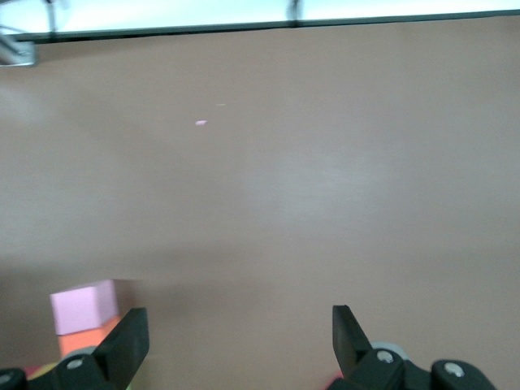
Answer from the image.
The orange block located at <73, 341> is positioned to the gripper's left.
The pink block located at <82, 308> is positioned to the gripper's left.
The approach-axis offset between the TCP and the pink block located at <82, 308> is 28.0 centimetres.
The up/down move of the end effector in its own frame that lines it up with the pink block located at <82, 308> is 13.7 centimetres down.
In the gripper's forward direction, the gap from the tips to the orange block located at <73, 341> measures 26.8 centimetres.
